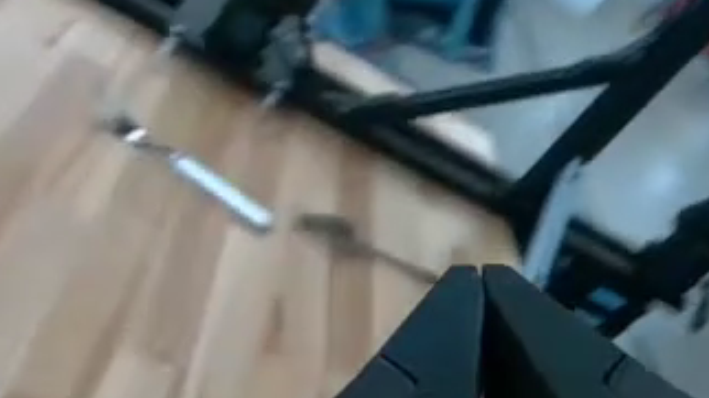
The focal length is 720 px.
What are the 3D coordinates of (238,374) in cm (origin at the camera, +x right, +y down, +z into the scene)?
(-7.2, 11.2, 46.7)

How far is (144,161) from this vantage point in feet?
1.836

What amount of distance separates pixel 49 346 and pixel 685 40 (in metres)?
0.598

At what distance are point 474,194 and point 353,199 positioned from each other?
18.0 centimetres

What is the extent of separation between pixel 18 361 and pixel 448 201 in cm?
47.4

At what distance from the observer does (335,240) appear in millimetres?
618

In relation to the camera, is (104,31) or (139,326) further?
(104,31)

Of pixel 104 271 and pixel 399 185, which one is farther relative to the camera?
pixel 399 185

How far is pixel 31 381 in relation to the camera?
39.5cm

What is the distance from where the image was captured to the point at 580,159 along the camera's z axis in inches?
29.73

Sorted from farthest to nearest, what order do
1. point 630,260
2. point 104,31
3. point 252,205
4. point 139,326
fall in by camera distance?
point 630,260, point 104,31, point 252,205, point 139,326

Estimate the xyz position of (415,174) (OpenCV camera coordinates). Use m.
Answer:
(0.067, -0.027, 0.774)

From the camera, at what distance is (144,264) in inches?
19.26

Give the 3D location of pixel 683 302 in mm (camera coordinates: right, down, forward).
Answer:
(423, 133, 883)

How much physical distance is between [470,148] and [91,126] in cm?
44.8

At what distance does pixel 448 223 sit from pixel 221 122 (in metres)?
0.253

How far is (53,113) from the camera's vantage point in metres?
0.545

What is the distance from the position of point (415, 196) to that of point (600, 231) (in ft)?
0.938

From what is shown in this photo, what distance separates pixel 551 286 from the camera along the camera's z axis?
858mm

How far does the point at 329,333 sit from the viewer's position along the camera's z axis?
21.18 inches

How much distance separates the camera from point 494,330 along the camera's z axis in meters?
0.085

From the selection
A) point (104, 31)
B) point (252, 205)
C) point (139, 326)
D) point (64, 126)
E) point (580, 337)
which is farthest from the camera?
point (104, 31)
